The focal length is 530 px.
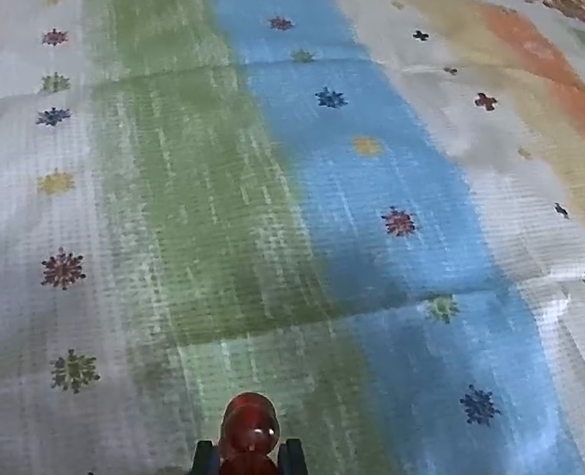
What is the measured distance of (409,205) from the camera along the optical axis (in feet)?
1.059

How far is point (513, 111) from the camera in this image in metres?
0.428

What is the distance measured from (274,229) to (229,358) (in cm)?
8.1

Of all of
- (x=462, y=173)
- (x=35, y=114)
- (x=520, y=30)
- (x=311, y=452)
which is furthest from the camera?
(x=520, y=30)

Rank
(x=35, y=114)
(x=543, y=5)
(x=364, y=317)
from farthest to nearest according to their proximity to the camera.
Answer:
(x=543, y=5), (x=35, y=114), (x=364, y=317)

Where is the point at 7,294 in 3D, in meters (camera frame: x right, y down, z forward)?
(-0.138, 0.024, 0.229)

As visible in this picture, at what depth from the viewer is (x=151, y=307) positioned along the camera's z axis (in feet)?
0.801

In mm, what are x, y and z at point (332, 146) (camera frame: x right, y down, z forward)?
(26, -59, 340)

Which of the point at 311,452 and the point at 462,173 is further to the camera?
the point at 462,173

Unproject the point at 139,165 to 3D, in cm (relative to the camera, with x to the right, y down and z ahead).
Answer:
(-8.7, -4.4, 29.8)

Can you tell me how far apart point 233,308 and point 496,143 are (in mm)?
257

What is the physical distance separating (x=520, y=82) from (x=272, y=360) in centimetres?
39.3

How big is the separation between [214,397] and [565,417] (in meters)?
0.196

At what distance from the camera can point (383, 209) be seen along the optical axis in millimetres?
316

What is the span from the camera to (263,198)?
29.9cm

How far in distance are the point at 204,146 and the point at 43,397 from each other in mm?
177

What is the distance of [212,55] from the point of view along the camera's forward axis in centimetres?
38.3

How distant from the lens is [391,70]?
42.3 centimetres

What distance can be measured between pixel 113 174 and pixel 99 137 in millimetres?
34

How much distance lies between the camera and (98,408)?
0.679 ft

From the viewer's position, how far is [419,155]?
1.166 ft

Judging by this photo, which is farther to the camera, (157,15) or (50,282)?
(157,15)

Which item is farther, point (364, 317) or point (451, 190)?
point (451, 190)
